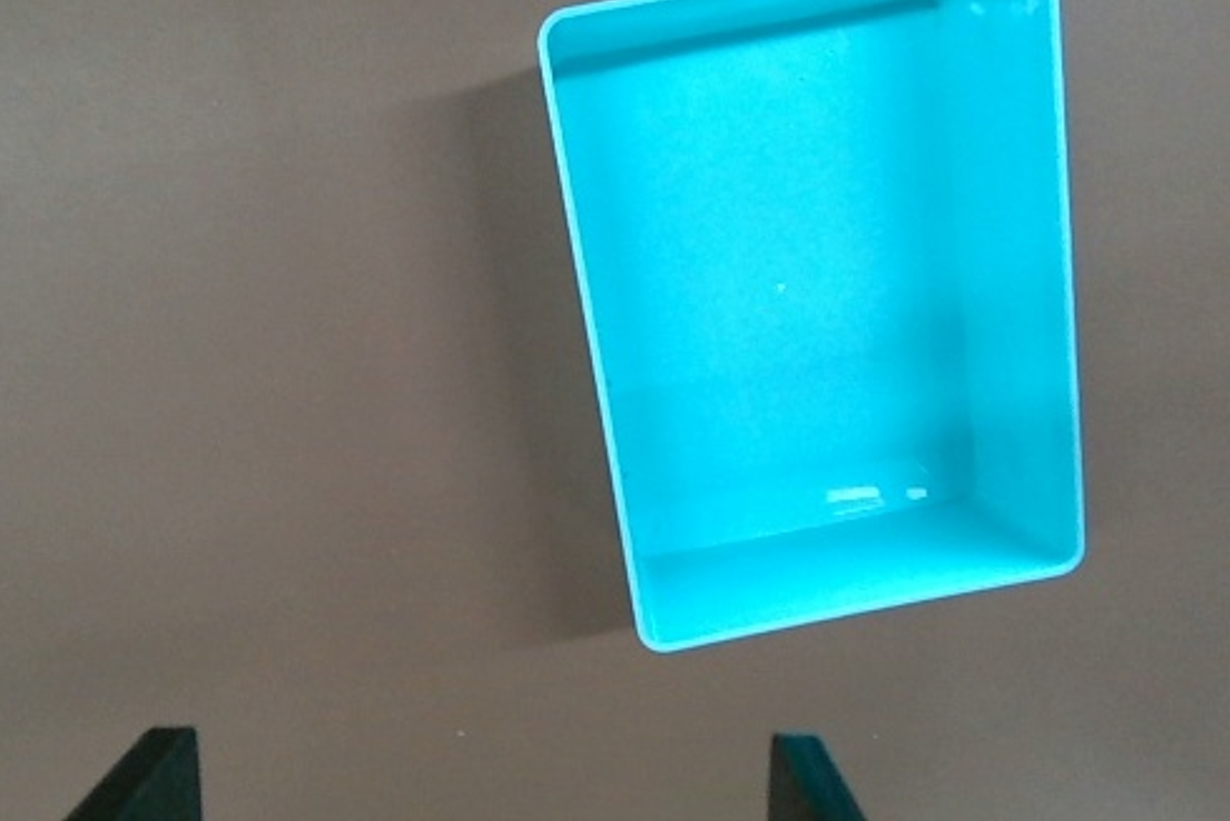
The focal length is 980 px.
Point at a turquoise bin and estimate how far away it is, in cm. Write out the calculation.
Location: (812, 159)
Edges: (589, 333), (1067, 252)
Size in the image = √((1067 - 589)² + (333 - 252)²) = 485 px
Real size ≈ 25.4 cm
Depth = focal length × real size / size in the image = 980 × 25.4 / 485 = 51.3 cm
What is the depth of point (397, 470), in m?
0.578
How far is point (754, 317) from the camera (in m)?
0.570
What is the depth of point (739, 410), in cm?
58.1
